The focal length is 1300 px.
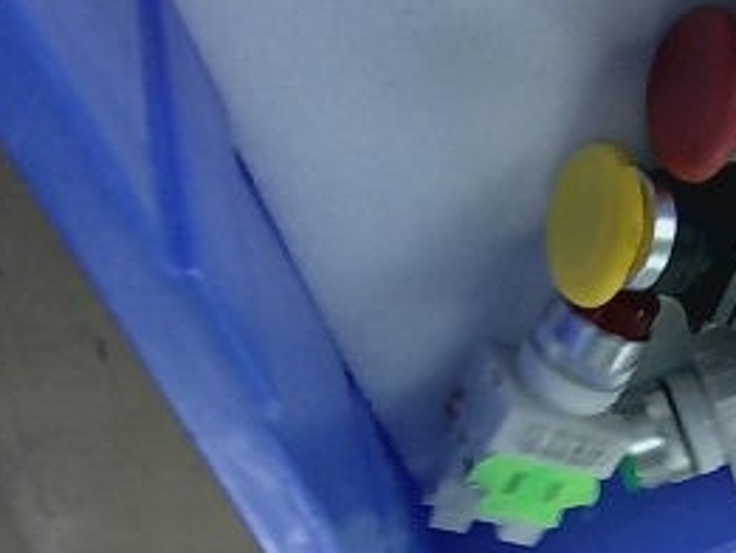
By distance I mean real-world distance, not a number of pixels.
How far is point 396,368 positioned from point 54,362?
3.46 inches

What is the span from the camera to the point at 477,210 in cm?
32.3

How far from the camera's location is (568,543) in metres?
0.347

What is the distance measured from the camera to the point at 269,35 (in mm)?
295

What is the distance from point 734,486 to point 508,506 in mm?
61

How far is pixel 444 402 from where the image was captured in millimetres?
353

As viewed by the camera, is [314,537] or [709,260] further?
[709,260]

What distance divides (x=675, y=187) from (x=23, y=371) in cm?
17.5

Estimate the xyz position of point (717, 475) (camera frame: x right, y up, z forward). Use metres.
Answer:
(0.093, -0.053, 0.339)

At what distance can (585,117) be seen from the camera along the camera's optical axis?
0.313 m

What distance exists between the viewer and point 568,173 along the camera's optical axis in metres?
0.312

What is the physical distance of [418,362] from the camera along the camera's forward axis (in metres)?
0.345

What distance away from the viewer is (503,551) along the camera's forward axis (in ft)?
1.152

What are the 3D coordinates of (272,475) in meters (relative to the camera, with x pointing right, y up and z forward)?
(-0.016, -0.034, 0.222)

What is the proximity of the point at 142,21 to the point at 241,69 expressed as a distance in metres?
0.045

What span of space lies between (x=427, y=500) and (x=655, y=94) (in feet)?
0.413

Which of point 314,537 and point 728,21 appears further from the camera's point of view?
point 728,21

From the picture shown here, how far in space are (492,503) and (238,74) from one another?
121mm

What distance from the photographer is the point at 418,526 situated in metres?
0.343

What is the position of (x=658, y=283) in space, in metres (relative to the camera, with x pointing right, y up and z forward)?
(0.064, -0.001, 0.283)
